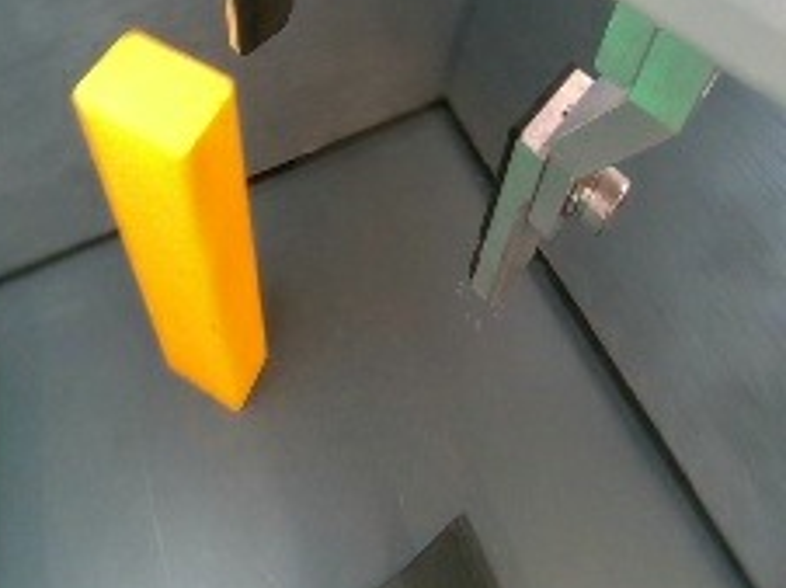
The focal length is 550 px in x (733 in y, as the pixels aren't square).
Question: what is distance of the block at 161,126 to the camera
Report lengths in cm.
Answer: Close to 18.3 cm.

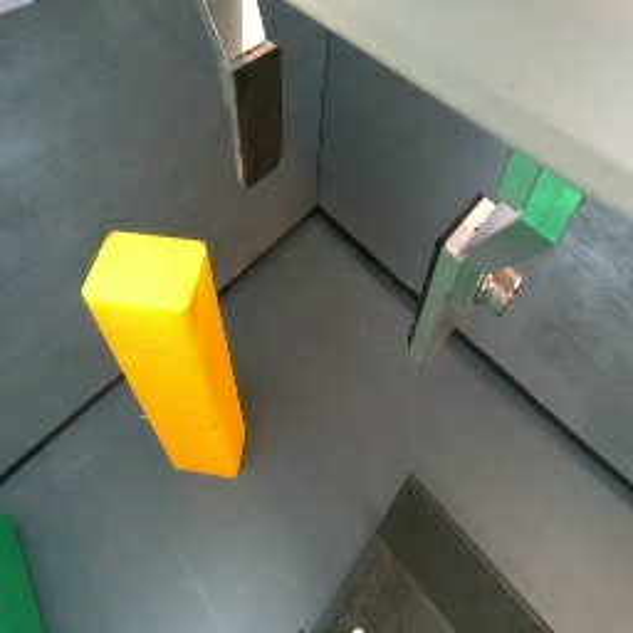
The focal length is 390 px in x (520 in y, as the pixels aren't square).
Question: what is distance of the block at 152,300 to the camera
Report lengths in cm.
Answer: Close to 16.7 cm.

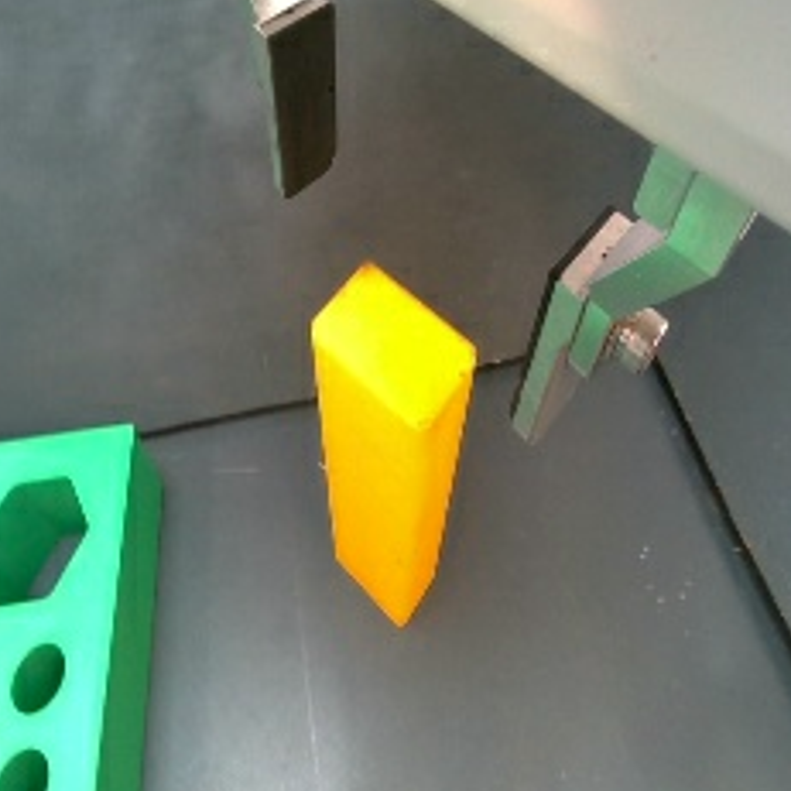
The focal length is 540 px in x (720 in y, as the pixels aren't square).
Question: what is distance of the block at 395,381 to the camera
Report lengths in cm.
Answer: Close to 17.2 cm.

